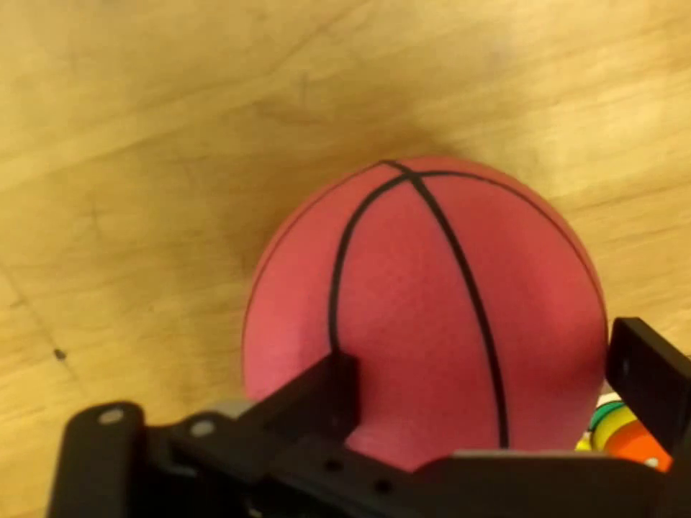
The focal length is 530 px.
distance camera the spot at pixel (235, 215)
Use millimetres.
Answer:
222 mm
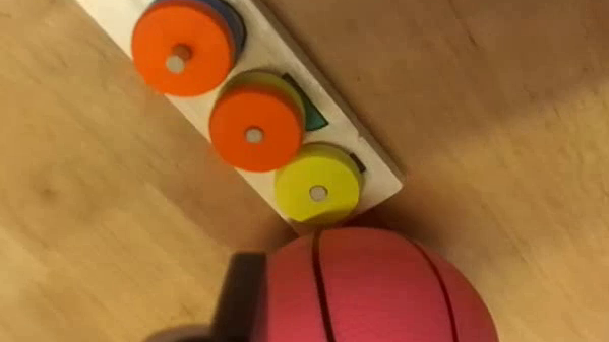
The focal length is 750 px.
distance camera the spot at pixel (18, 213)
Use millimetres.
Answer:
353 mm
